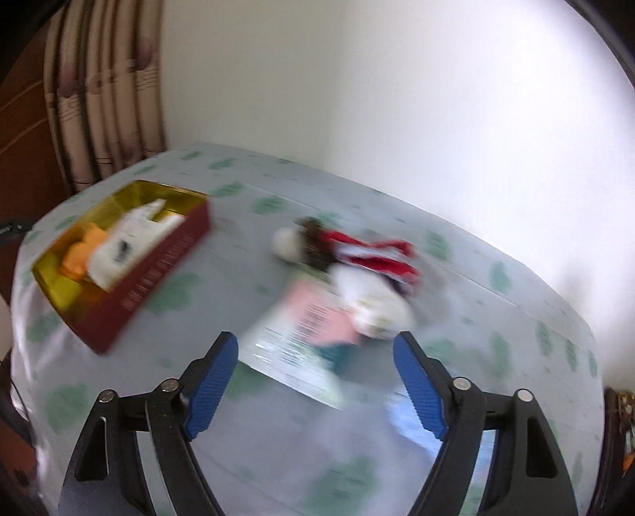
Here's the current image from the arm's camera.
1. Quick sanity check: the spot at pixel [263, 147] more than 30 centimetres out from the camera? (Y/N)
Y
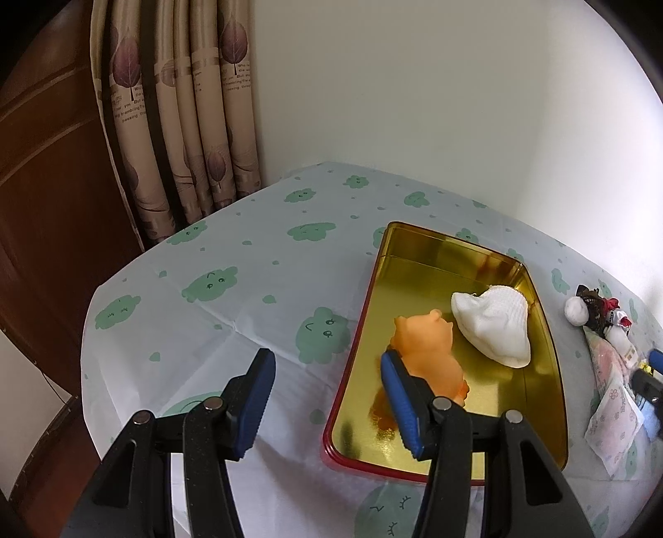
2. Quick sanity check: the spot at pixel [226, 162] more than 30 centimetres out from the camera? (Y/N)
Y
